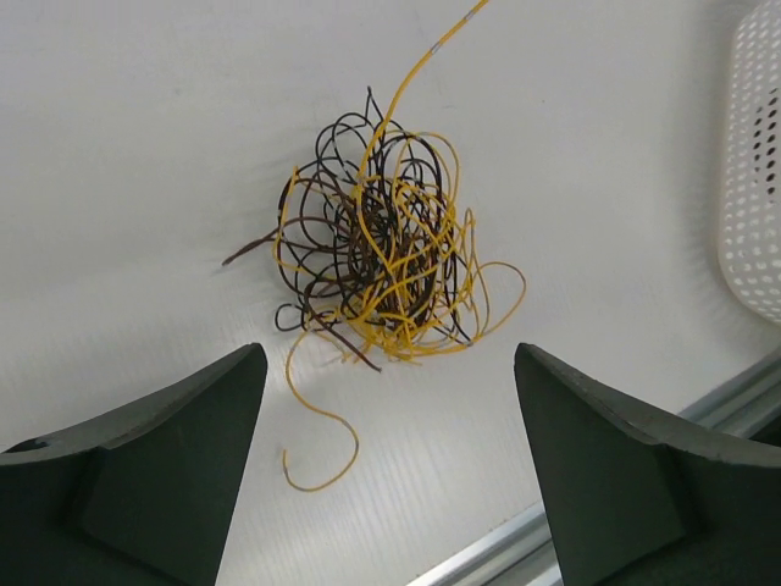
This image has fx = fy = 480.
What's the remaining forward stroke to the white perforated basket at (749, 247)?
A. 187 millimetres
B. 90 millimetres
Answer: A
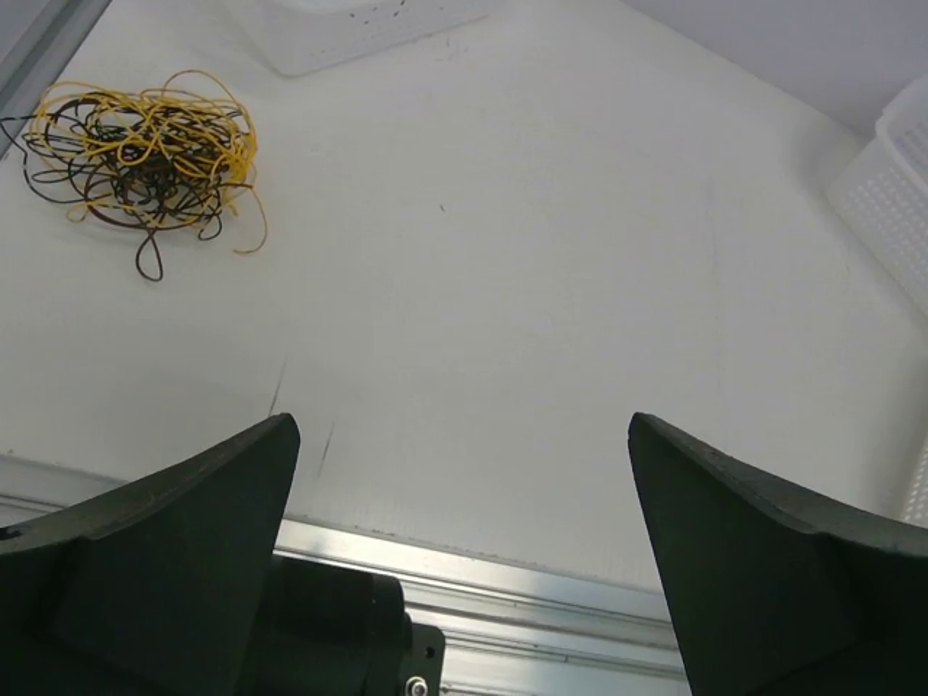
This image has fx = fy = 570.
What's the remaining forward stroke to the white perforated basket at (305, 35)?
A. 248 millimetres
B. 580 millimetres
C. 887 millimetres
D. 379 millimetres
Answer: D
